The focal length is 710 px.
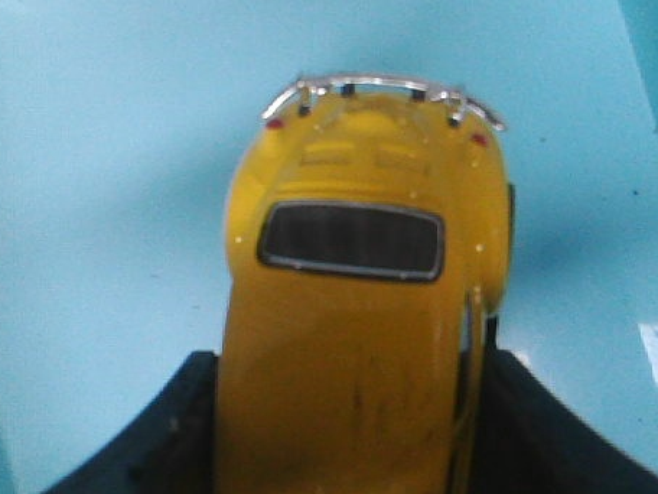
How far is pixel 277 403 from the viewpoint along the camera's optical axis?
0.09 meters

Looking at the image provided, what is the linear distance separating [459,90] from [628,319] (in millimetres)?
84

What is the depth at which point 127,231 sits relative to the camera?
0.22m

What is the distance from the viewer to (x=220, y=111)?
220 millimetres

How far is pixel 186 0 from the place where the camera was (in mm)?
220

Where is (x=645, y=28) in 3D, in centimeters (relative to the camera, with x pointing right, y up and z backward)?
(9.1, 6.3, -20.3)

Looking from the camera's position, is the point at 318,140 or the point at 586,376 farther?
the point at 586,376

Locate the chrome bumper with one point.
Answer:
(377, 81)

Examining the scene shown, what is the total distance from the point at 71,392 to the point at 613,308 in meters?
0.17

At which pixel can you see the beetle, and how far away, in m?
(349, 380), 0.093 m

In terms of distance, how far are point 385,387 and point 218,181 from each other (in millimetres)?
140

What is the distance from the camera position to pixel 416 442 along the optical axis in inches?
3.64

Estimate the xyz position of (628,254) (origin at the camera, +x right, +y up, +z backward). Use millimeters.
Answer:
(89, -2, -210)

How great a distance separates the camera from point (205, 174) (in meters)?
0.22

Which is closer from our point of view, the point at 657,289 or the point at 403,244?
the point at 403,244

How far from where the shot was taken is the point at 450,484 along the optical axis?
0.10 m

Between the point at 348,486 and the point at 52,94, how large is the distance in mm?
177

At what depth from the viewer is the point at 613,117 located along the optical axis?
0.683 ft
